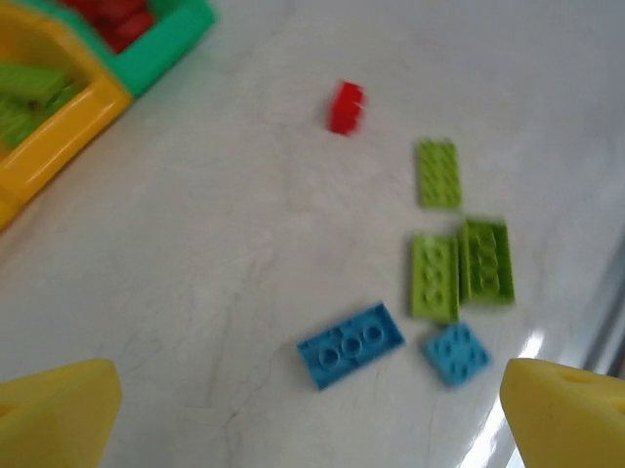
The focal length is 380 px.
Q1. Which is further off, pixel (351, 315) or pixel (266, 191)?
A1. pixel (266, 191)

Q2. Estimate depth: pixel (311, 276). (Unit: cm) Just the number.
A2. 28.4

Q3. Who's closer to the camera, pixel (549, 97) or the red brick located at (344, 106)?
A3. red brick located at (344, 106)

Q4. How much distance lies between the red brick located at (344, 106) and pixel (189, 230), point to point in cm? Just the number.
A4. 15.9

Q5. Looking at this photo, what's the depth of pixel (522, 152) in cm? Just the number.
A5. 33.3

Q6. Distance of pixel (159, 237) relative to pixel (522, 152) in cm? Just the number.
A6. 31.5

Q7. What's the camera's distance to pixel (159, 237) in cm? Just the number.
A7. 29.6

